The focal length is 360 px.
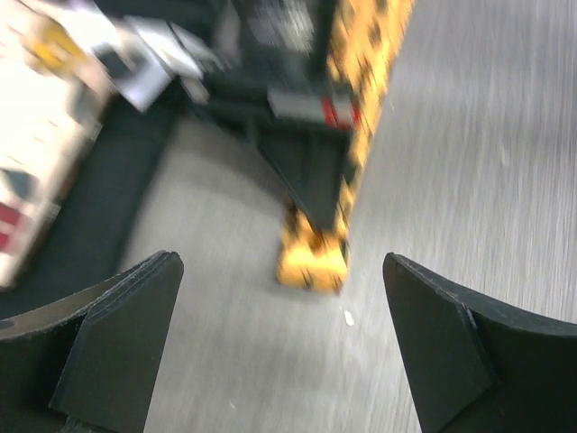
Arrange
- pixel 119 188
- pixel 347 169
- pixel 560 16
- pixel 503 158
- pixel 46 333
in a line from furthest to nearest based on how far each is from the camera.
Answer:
1. pixel 560 16
2. pixel 503 158
3. pixel 119 188
4. pixel 347 169
5. pixel 46 333

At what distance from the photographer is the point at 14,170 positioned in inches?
9.37

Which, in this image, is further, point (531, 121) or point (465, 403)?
point (531, 121)

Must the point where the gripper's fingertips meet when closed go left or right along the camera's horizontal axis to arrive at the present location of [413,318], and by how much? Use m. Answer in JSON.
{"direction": "right", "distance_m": 0.044}

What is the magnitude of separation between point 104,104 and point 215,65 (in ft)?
0.370

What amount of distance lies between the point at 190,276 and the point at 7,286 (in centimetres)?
11.1

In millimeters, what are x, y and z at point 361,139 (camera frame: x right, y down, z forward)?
(57, -62, 276)

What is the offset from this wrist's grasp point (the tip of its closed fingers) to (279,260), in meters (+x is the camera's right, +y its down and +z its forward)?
(-0.003, 0.012, 0.108)

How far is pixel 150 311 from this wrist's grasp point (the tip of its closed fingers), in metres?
0.055

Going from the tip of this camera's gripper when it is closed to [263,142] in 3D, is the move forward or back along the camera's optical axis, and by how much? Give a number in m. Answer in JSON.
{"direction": "forward", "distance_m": 0.073}

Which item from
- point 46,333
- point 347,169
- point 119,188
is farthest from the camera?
point 119,188

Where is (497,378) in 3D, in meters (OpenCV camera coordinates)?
(0.042, 0.033, 0.071)

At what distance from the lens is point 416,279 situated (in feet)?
0.376

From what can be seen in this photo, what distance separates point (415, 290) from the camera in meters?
0.116

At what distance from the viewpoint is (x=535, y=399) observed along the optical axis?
6.3 cm

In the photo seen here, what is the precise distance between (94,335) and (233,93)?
15.0 cm

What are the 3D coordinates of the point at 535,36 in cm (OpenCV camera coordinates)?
(23.1, -17.0, 32.8)

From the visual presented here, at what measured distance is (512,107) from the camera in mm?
305

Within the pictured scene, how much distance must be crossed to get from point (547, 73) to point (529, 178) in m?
0.110

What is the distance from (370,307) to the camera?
9.92 inches

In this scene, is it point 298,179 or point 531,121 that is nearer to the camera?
point 298,179

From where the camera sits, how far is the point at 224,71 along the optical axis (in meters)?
0.191

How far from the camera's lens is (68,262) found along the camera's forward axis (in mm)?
235

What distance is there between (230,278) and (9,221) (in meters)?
0.148

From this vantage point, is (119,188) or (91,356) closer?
(91,356)

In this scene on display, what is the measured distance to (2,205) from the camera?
0.757ft

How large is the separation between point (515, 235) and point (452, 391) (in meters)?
0.229
